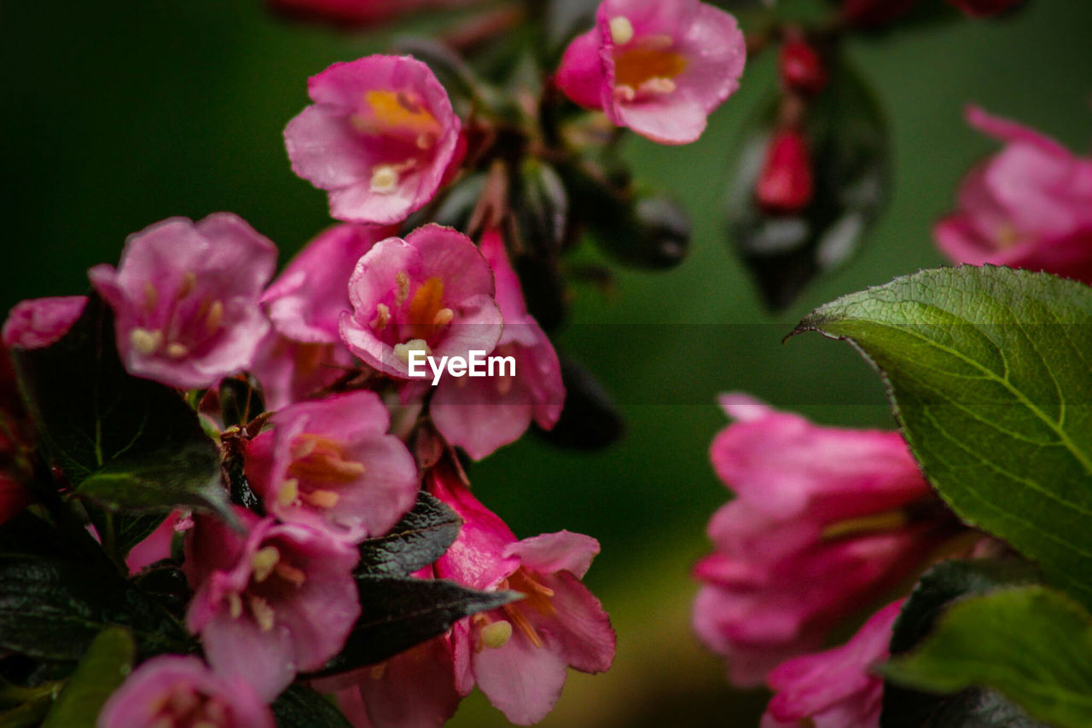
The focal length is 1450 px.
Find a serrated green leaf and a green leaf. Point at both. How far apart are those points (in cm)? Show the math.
Serrated green leaf: at (412, 540), depth ≈ 23.4 cm
Green leaf: at (117, 424), depth ≈ 23.0 cm
Offset across the image ≈ 5.0 cm
Depth offset = 23.4 - 23.0 = 0.4 cm
Distance = sqrt(offset across the image^2 + depth offset^2) = sqrt(5.0^2 + 0.4^2) = 5.0 cm
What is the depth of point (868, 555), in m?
0.323
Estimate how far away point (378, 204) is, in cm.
25.4
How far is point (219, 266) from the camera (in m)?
0.230
